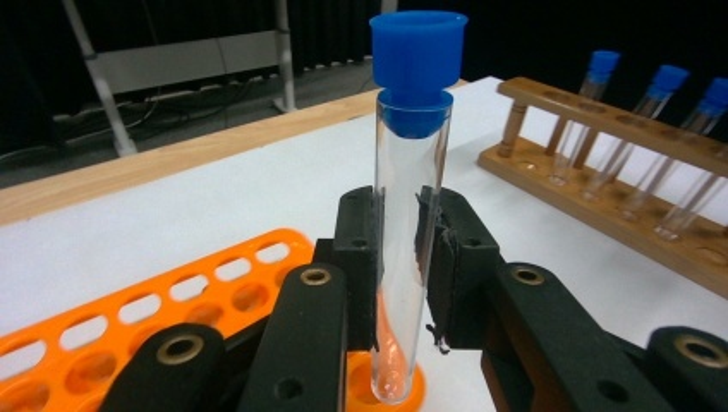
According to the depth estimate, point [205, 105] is 1911 mm from the camera.
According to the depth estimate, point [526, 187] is 345 mm from the camera.
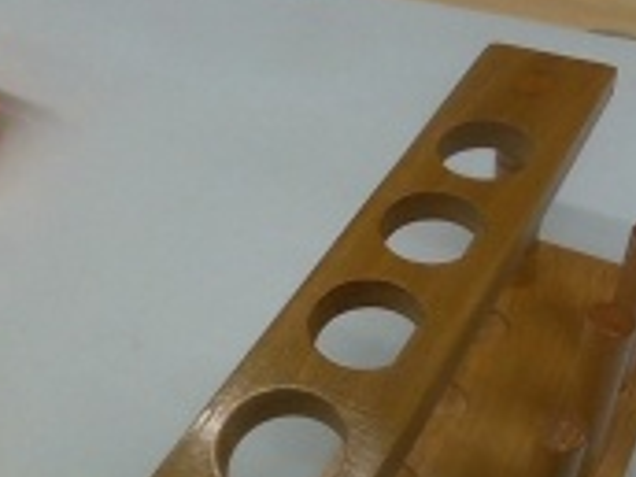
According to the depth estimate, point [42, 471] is 238 mm from the camera.
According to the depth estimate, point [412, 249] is 290 mm from the camera.
